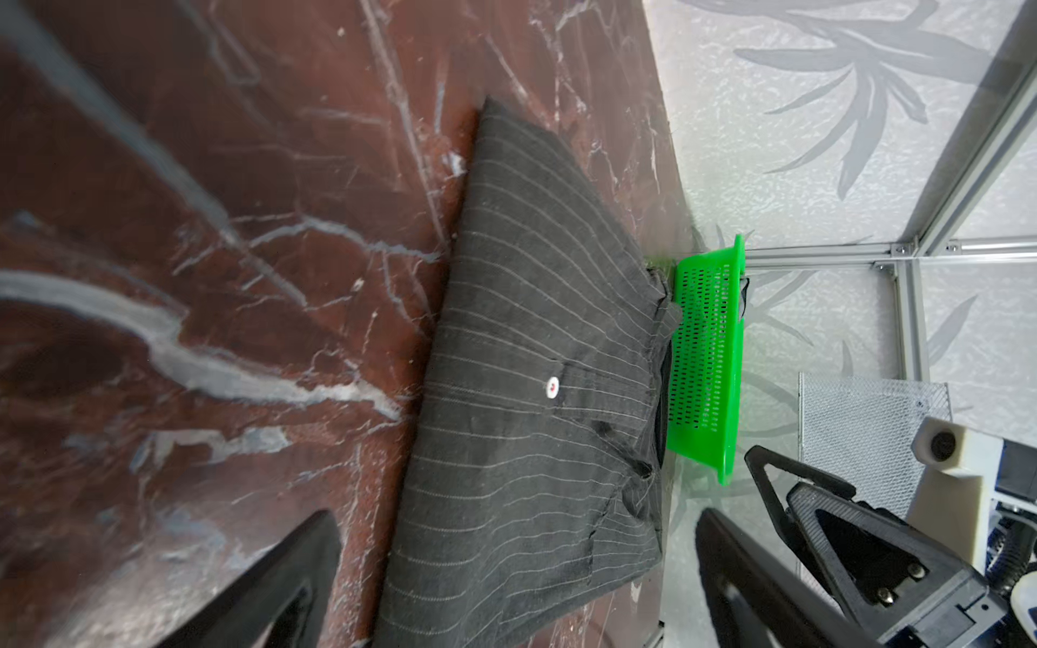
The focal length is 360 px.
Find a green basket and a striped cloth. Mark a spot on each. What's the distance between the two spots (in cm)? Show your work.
Green basket: pixel (707, 277), depth: about 59.1 cm
Striped cloth: pixel (527, 518), depth: about 22.2 cm
Gap across the image: about 35.3 cm
Depth gap = 59.1 - 22.2 = 36.9 cm
Total distance = sqrt(gap across the image^2 + depth gap^2) = sqrt(35.3^2 + 36.9^2) = 51.1 cm
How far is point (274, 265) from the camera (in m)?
0.116
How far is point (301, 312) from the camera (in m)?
0.123
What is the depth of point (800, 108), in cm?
52.7
